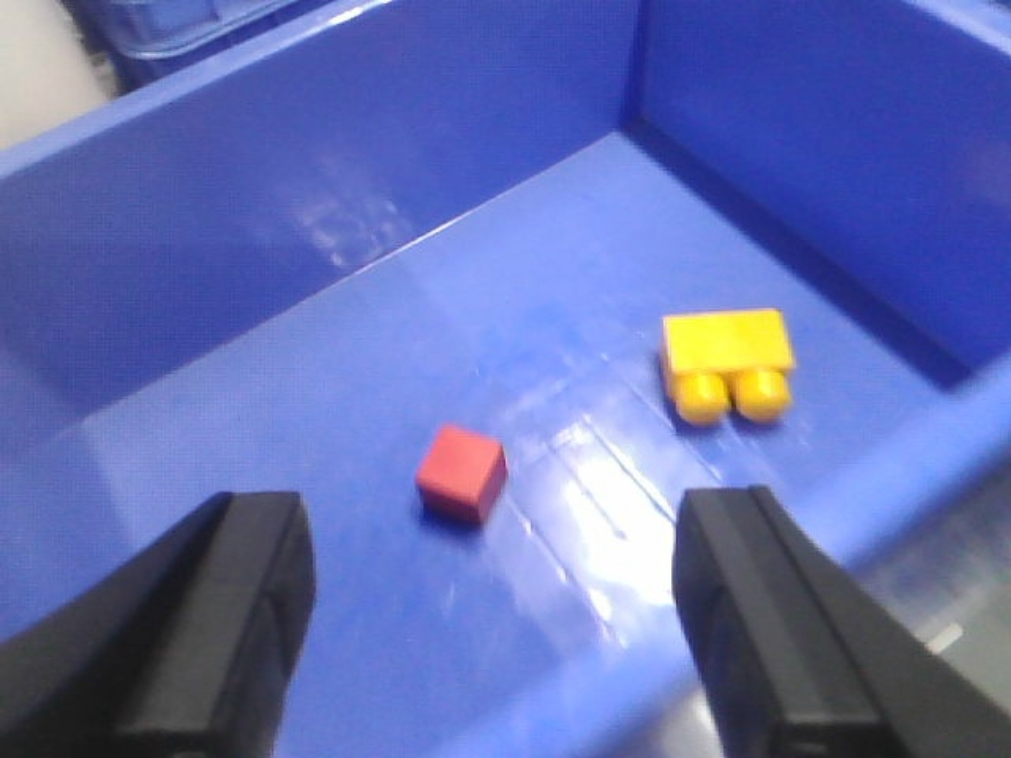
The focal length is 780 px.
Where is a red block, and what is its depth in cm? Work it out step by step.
Pixel: (462, 472)
Endpoints: (446, 514), (478, 434)
Span in the image = √((478 - 446)² + (514 - 434)²) = 86 px
True span ≈ 4.4 cm
Depth = focal length · true span / span in the image = 780 · 4.4 / 86 = 39.9 cm
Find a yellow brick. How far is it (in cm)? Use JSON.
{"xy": [727, 359], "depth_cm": 40.1}
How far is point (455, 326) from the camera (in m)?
0.473
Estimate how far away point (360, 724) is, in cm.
35.4
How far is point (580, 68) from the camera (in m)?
0.496
